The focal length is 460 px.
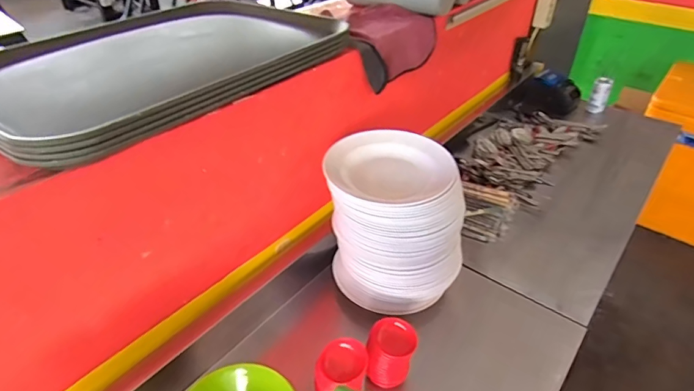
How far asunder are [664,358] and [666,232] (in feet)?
2.825

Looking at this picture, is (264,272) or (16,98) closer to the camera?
(16,98)

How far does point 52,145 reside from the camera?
0.479 m

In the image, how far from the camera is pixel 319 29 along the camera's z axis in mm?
842

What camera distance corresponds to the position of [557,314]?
874 millimetres

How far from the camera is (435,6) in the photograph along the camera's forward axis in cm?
99.4

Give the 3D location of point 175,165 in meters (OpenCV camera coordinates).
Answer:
(-0.232, -0.041, 0.618)

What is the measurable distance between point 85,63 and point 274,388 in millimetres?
542

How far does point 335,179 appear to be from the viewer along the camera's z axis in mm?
736

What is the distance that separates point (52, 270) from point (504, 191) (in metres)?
0.980

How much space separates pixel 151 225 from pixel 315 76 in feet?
1.164

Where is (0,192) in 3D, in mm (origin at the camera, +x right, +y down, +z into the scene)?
(-365, -3, 481)

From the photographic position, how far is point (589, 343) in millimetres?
1834

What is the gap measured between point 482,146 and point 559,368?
68.8 centimetres

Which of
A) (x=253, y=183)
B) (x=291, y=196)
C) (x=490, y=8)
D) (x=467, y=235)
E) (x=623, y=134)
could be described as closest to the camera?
(x=253, y=183)

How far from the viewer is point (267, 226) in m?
0.860

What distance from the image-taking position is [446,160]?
31.76 inches

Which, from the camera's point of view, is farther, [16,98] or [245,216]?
[245,216]

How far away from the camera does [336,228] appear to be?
79.7 cm

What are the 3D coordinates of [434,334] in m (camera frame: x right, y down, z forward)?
(0.163, 0.260, 0.854)

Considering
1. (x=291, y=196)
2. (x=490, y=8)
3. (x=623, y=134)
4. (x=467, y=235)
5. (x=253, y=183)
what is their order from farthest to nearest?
(x=623, y=134)
(x=490, y=8)
(x=467, y=235)
(x=291, y=196)
(x=253, y=183)

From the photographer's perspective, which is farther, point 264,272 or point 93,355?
point 264,272

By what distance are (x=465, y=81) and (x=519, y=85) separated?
22.3 centimetres
